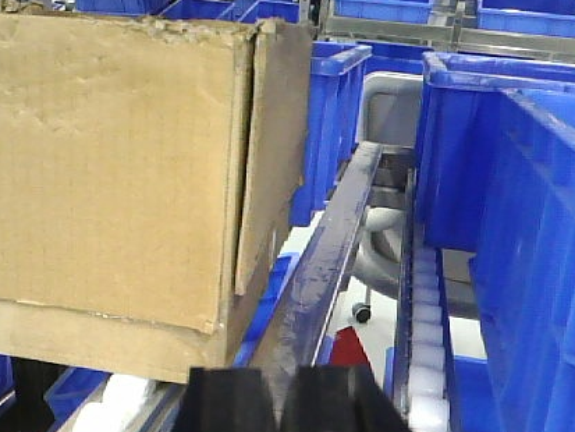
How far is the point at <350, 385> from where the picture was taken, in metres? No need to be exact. Approximately 0.10m.
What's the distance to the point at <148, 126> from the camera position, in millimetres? Estimated at 346mm.
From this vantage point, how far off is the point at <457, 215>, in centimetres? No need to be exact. 66cm.
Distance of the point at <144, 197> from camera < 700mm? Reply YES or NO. YES
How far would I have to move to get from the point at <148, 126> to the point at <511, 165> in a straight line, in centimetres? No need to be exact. Around 29cm.
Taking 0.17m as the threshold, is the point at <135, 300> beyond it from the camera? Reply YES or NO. YES
